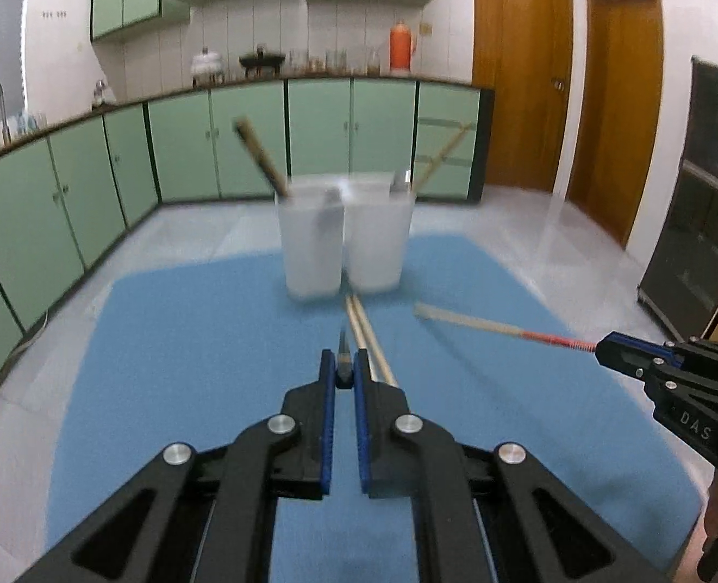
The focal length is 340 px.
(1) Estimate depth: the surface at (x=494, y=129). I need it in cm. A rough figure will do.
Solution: 219cm
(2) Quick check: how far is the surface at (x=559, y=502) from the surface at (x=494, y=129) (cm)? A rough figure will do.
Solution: 269cm
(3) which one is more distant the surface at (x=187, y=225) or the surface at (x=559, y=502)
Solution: the surface at (x=187, y=225)
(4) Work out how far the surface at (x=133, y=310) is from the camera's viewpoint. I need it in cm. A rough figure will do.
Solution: 36cm
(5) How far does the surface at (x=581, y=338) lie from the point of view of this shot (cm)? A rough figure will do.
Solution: 105cm
